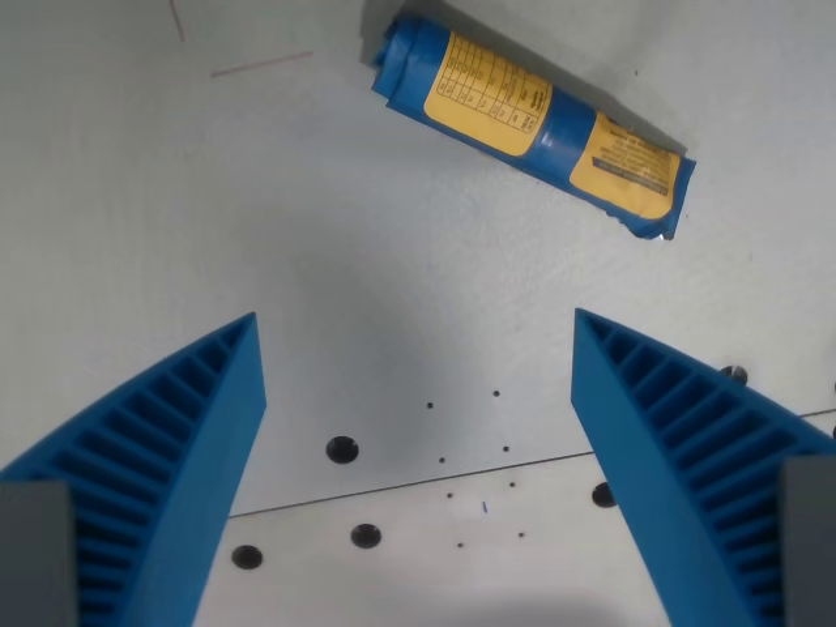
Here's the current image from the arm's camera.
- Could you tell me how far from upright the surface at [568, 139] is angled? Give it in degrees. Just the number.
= 85
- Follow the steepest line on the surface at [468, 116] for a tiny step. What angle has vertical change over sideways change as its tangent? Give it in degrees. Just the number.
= 18
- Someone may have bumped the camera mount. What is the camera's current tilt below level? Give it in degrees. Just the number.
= 66
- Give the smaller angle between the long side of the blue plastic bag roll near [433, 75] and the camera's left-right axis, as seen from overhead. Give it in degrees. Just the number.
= 27
